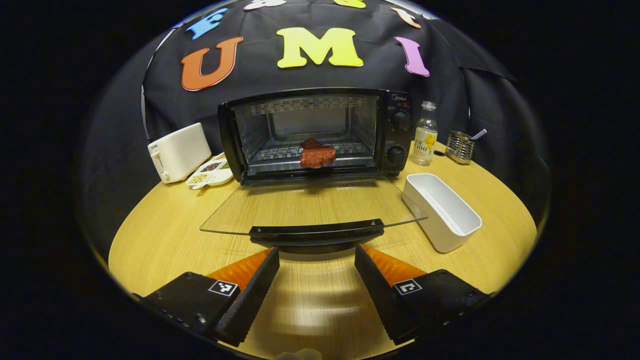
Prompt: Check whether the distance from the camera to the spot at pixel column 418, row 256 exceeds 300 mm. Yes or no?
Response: no

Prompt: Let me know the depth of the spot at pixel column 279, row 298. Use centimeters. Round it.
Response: Approximately 12 cm.

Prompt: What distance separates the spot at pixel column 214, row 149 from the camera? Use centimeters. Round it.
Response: The depth is 51 cm.

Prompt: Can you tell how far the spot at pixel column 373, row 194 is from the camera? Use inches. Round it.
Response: Looks like 10 in.

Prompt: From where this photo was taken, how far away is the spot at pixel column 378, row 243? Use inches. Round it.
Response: The camera is 7 in from the spot at pixel column 378, row 243.

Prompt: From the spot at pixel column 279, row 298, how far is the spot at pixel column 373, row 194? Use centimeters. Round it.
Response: Straight line: 22 cm.

